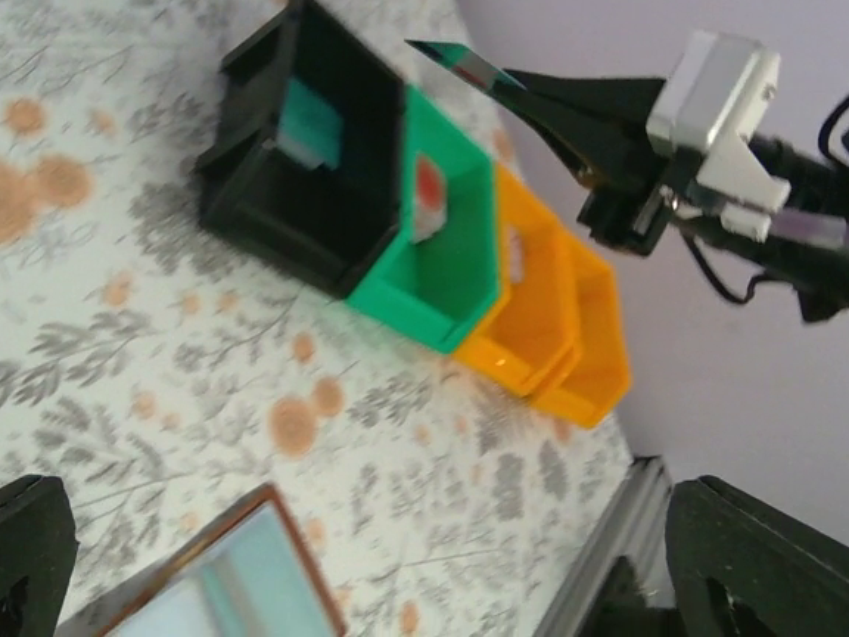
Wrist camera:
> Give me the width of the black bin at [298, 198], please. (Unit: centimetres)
About 13.6 cm across.
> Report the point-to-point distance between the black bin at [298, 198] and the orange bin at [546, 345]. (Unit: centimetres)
That's roughly 27.5 cm.
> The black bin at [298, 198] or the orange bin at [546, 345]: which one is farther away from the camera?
The farther one is the orange bin.
